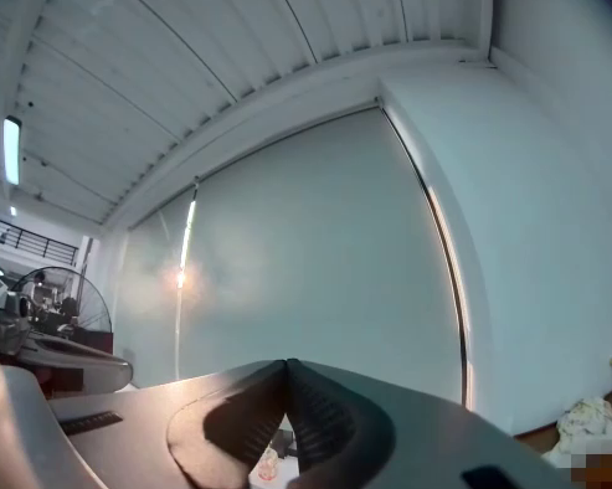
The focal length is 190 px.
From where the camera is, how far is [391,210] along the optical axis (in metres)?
1.121

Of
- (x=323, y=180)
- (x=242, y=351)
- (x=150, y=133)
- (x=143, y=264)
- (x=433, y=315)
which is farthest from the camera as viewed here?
(x=143, y=264)

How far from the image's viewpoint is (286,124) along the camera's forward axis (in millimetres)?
1649

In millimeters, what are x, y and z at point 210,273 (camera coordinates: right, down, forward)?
(-811, 240, 1453)

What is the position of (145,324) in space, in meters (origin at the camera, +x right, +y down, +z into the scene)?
(-1.837, 0.899, 1.585)

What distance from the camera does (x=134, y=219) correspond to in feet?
7.909

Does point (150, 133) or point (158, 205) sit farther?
point (158, 205)

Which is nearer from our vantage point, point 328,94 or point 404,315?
point 404,315

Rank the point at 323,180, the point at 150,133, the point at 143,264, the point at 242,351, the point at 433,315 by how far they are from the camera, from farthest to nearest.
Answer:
the point at 143,264, the point at 150,133, the point at 323,180, the point at 242,351, the point at 433,315

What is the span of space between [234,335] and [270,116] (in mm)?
1926

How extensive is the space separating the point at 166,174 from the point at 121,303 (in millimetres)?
2087

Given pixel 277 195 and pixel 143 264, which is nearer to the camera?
pixel 277 195

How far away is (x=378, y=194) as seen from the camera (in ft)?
3.903

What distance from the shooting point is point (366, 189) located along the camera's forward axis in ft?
4.029

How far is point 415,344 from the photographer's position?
0.819 m

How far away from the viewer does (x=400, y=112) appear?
120.9cm

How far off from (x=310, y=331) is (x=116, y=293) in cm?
339.1

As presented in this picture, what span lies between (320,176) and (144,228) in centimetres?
274.2

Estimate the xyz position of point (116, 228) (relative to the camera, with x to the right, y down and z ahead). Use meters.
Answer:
(-3.523, -0.392, 2.511)

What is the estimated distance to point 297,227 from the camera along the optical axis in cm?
130.7

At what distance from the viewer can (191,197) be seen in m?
1.973

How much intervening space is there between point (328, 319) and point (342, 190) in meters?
0.852

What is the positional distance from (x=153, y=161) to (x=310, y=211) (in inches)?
93.74
